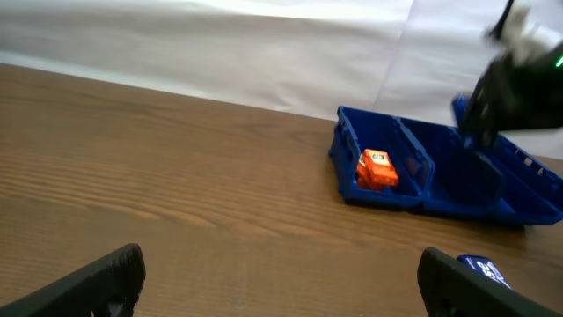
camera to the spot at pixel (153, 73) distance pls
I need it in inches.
22.6 inches.
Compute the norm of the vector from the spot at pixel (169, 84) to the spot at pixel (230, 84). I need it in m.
0.126 meters.
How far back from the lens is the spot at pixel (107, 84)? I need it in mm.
574 millimeters.
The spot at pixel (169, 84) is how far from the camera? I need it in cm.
58.3 centimeters.
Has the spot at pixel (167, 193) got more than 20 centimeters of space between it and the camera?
Yes.
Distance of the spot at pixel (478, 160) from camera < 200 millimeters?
No.
